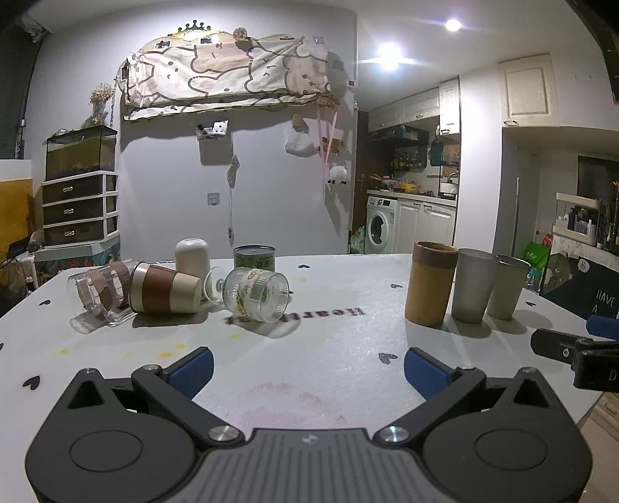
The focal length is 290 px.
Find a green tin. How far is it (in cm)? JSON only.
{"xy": [254, 258], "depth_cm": 46.6}
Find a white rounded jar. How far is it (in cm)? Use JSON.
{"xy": [192, 256], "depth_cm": 44.3}
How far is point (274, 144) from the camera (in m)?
1.202
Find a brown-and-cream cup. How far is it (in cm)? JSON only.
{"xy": [165, 288], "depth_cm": 38.5}
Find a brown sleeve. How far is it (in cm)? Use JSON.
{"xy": [102, 292], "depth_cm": 36.5}
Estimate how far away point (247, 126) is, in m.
1.141
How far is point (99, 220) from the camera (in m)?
0.910
